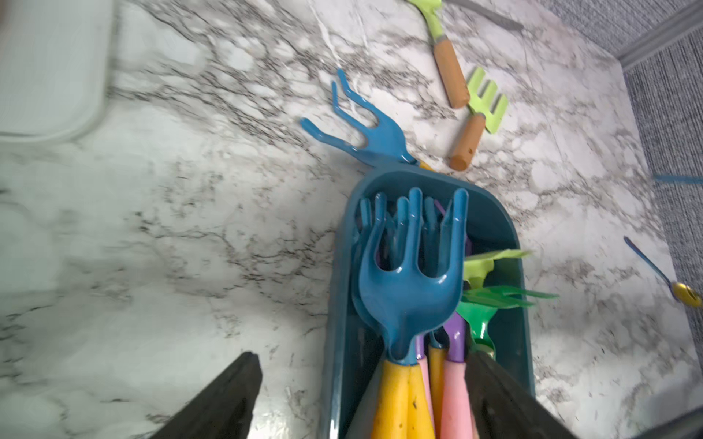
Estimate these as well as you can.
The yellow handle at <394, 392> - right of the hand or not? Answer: Yes
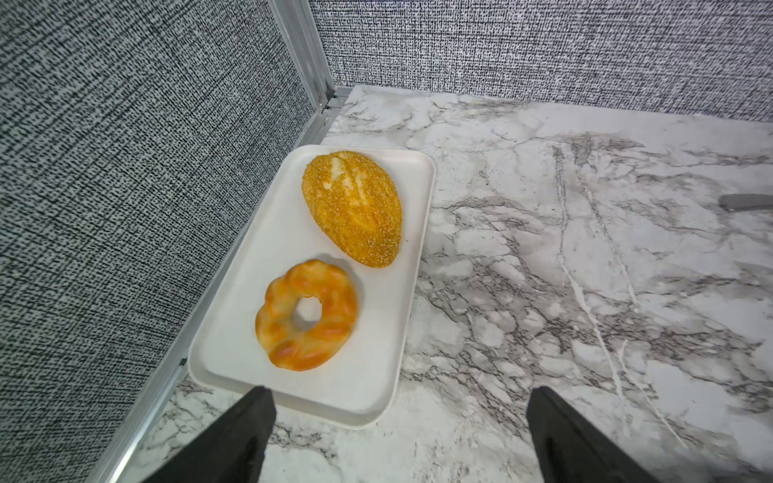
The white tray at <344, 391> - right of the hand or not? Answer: No
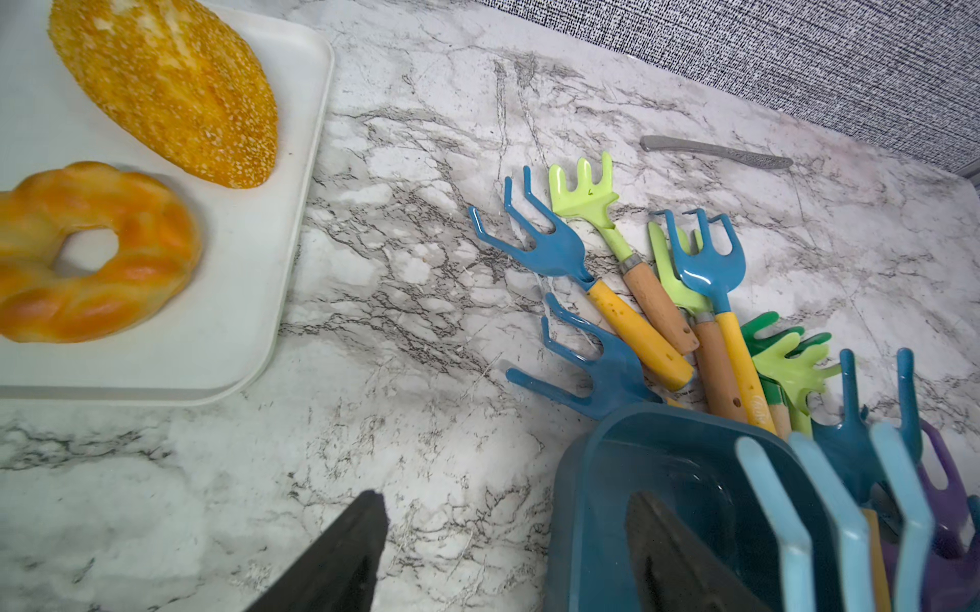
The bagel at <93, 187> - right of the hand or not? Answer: No
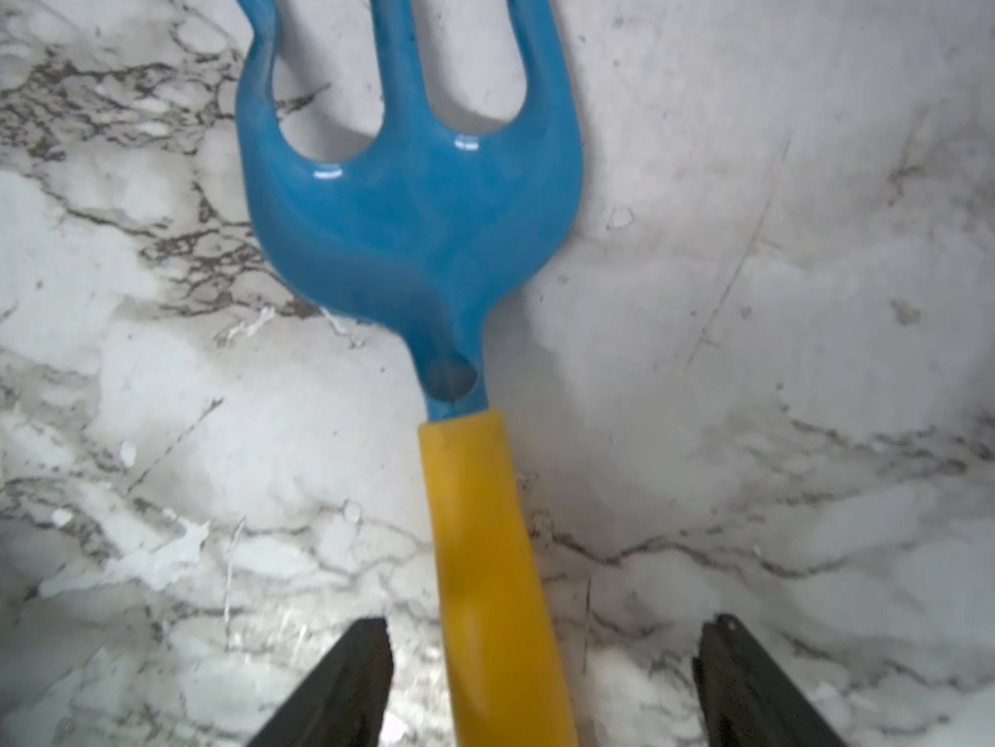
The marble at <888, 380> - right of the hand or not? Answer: Yes
